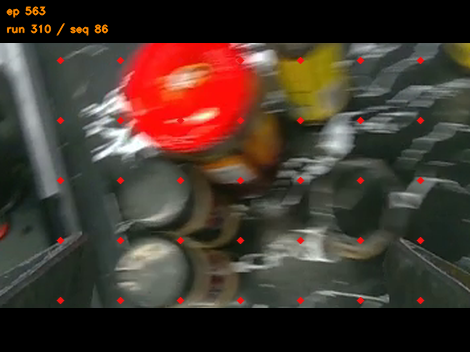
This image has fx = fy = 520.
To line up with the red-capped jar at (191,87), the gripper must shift left.
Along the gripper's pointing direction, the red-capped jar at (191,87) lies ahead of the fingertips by one hundred fourteen millimetres.
